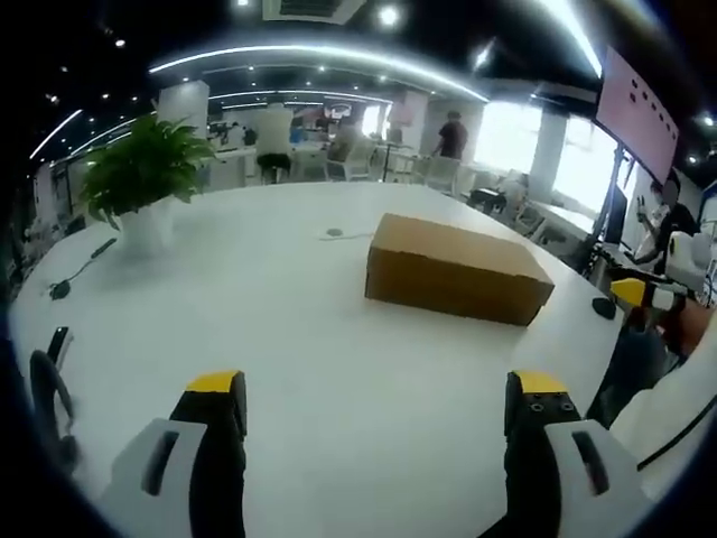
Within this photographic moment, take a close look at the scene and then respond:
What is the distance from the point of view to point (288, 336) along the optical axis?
0.28m

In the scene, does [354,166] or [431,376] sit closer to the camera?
[431,376]

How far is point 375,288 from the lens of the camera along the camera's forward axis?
1.166 ft

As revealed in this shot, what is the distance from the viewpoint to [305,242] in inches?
19.81

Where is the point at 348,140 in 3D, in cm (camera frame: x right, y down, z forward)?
(-25.4, -150.4, 239.6)

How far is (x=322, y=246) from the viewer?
498 millimetres

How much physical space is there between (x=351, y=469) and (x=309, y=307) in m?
0.23

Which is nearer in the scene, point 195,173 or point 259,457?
point 259,457

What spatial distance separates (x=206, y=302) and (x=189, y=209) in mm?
592

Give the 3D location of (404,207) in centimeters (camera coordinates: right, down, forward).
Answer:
(11.9, -22.9, 81.2)

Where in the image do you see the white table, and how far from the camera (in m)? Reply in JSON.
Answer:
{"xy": [280, 291], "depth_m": 0.356}

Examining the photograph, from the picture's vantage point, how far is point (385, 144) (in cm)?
346.8

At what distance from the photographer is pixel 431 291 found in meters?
0.34

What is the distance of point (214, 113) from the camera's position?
3675 mm

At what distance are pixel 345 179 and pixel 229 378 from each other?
2.72m

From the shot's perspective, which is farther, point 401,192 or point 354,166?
point 354,166

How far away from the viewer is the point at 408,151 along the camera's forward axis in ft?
12.39

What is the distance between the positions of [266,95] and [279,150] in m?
3.59

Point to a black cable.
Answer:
(78,269)
